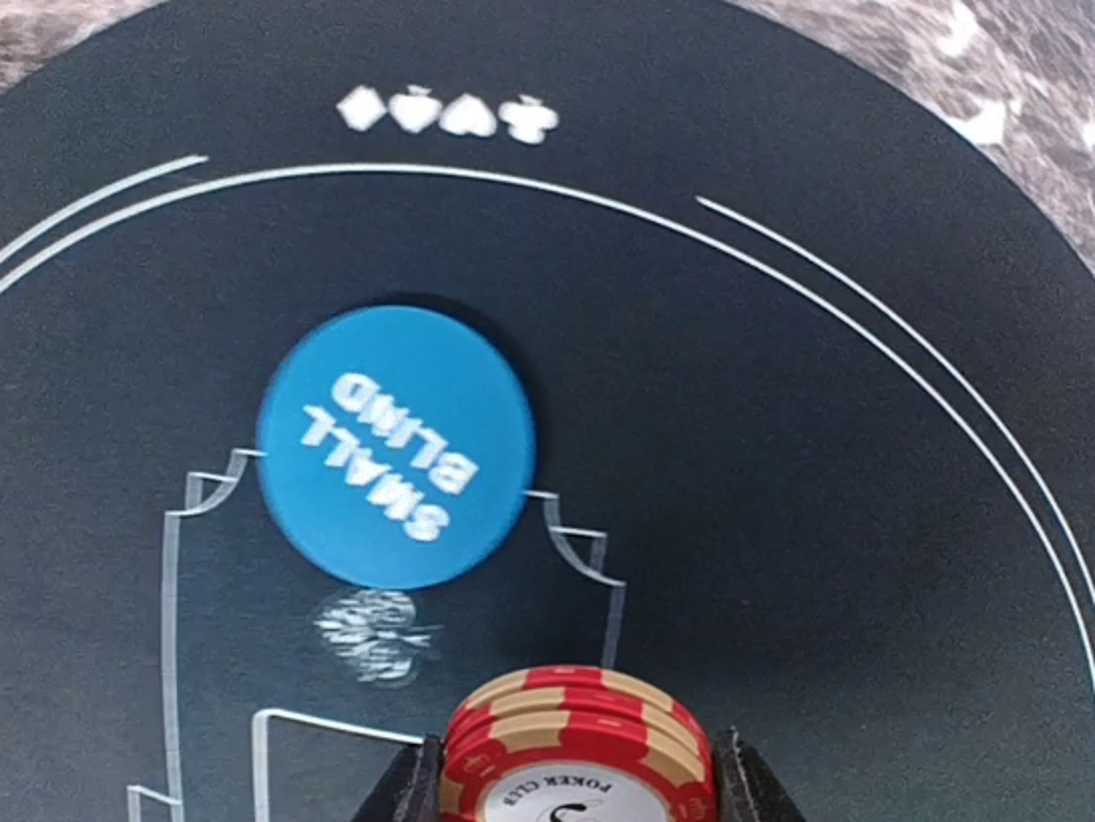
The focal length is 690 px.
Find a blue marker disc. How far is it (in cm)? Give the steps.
Position in the image: (394, 421)
Endpoints: (395, 306), (395, 589)
Apparent size = 589 - 306 = 283 px
True size ≈ 5.0 cm
Distance from the camera = focal length · true size / apparent size = 690 · 5.0 / 283 = 12.2 cm
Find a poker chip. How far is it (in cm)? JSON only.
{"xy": [577, 798], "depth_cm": 8.2}
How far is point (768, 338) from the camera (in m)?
0.122
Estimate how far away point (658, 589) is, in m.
0.121
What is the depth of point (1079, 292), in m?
0.125
